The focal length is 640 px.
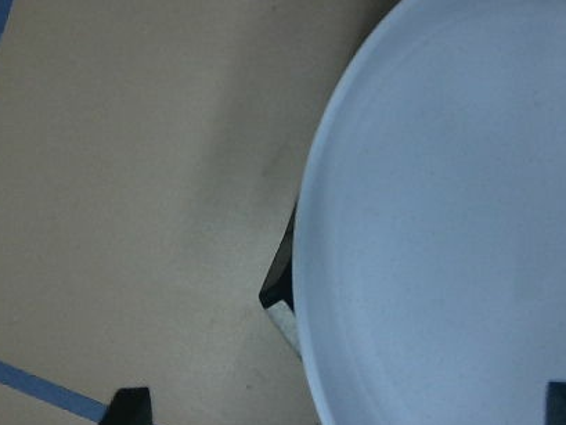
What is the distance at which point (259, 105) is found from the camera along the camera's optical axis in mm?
255

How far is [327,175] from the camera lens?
0.181m

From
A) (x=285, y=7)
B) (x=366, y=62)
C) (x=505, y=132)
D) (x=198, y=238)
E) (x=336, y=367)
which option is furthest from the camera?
(x=198, y=238)

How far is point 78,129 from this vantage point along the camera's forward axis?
0.867 feet

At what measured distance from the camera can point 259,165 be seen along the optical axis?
26.0 cm

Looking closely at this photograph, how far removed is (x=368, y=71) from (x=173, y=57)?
0.107 metres

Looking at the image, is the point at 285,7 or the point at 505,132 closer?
the point at 505,132

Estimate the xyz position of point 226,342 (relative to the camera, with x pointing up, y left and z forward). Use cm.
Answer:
(-5.5, 2.4, 27.7)

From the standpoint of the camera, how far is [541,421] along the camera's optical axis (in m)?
0.228

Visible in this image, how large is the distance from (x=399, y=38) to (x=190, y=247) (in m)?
0.132

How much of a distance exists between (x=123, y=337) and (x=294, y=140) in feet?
0.369

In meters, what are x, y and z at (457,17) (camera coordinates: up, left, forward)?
(0.059, -0.053, 0.191)

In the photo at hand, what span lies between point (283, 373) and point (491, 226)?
0.366 feet

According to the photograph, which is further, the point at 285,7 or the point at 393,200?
the point at 285,7

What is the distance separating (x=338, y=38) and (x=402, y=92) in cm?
6.2

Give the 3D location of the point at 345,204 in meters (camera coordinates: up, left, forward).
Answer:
(0.003, -0.019, 0.196)

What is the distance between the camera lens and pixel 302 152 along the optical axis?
0.847 feet

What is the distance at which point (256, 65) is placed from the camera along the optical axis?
0.252m

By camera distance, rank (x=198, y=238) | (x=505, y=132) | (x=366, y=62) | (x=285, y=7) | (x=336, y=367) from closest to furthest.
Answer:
(x=366, y=62), (x=336, y=367), (x=505, y=132), (x=285, y=7), (x=198, y=238)

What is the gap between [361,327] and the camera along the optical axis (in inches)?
8.12

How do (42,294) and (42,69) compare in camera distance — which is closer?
(42,69)

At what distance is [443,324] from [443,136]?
0.210 feet

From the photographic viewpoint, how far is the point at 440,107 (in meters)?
0.203
